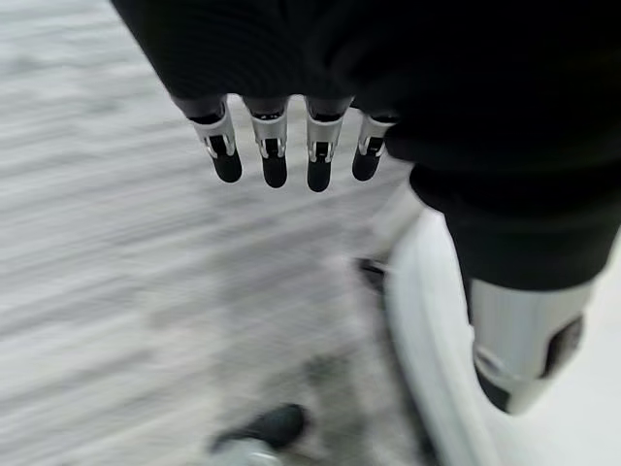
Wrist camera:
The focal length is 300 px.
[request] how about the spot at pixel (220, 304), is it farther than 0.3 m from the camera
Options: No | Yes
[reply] Yes
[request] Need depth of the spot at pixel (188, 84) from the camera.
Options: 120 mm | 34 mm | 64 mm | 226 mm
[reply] 64 mm
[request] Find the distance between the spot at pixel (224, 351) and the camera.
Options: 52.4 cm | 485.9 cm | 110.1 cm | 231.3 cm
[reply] 52.4 cm
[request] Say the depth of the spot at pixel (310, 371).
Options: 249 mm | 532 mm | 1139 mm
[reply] 532 mm
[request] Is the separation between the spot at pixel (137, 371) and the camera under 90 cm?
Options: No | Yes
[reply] Yes
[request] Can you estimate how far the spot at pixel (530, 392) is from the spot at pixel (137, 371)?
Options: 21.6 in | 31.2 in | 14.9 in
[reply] 21.6 in
